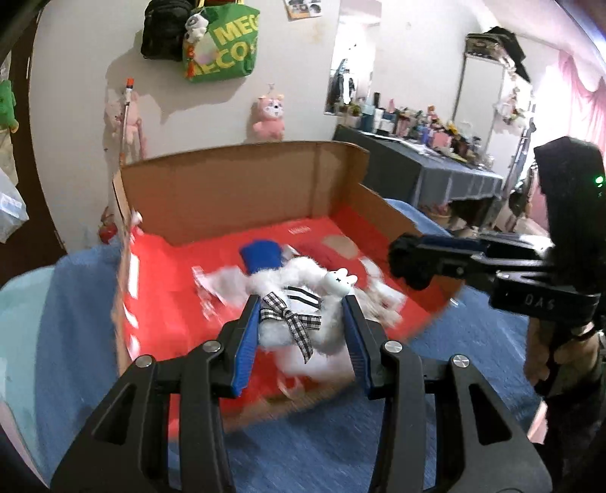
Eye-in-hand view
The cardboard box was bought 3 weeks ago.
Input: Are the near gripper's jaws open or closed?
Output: Partly closed, around something
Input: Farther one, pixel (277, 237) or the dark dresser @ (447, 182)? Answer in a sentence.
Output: The dark dresser @ (447, 182), it's more distant.
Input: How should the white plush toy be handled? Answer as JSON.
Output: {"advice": "Grip its soft body gently and avoid pulling on the bow."}
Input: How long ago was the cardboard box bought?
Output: The cardboard box was bought 3 weeks ago.
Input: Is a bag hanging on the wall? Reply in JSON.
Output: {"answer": "yes"}
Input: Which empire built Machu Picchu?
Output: The Inca Empire
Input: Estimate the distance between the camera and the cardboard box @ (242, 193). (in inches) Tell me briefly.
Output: Roughly 12.6in from the viewpoint.
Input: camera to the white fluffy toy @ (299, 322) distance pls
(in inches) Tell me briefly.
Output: Depth: 4.3in.
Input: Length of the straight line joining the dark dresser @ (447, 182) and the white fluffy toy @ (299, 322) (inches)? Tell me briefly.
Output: 44.1in
